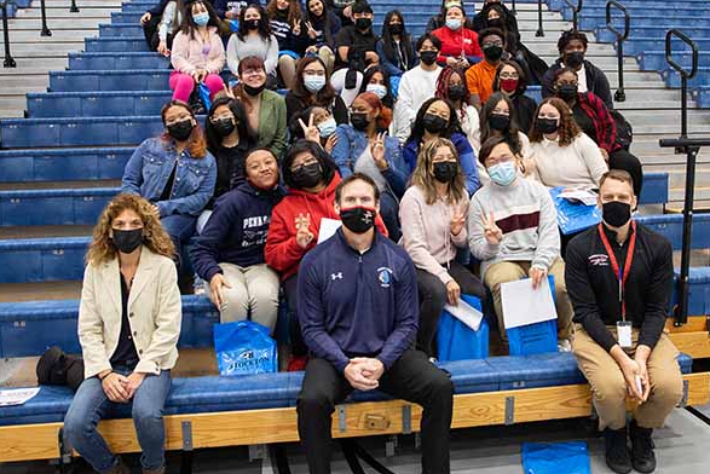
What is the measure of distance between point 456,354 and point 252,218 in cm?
120

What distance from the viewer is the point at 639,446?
9.95ft

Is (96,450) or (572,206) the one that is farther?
(572,206)

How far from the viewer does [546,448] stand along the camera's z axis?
3142mm

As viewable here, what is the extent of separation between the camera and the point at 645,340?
3.06 meters

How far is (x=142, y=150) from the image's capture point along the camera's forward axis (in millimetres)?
4012

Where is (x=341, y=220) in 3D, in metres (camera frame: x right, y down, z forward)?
(-0.06, -0.07, 2.99)

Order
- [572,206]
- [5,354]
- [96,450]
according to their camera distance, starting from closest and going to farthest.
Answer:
[96,450]
[5,354]
[572,206]

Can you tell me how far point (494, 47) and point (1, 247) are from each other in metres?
3.63

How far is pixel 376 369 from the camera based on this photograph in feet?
9.18

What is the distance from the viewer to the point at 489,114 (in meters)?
4.32

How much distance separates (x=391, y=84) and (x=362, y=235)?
279 cm

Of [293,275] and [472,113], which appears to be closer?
[293,275]

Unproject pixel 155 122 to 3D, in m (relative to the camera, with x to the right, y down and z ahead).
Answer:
(-1.52, -0.87, 5.41)

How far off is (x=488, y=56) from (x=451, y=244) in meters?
2.34

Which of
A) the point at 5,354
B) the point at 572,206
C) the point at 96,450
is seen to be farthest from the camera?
the point at 572,206

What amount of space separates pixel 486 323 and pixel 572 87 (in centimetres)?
191

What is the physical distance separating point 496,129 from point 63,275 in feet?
8.68

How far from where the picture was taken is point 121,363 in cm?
295

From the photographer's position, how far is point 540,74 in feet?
20.9

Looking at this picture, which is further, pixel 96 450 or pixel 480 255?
pixel 480 255

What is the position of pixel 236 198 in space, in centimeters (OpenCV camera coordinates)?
(-59, -19, 354)

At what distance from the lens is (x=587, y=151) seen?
13.8 ft
